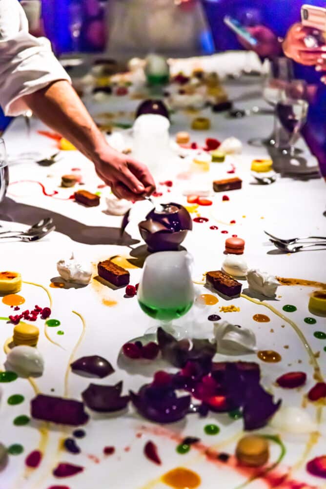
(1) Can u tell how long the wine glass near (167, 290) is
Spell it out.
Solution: eleven centimetres
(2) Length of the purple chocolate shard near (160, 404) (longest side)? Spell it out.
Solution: eight centimetres
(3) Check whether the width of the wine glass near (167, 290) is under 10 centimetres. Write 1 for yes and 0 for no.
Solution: 1
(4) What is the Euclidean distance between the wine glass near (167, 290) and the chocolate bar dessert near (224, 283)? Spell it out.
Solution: twenty-three centimetres
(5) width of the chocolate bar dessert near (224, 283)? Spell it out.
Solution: three centimetres
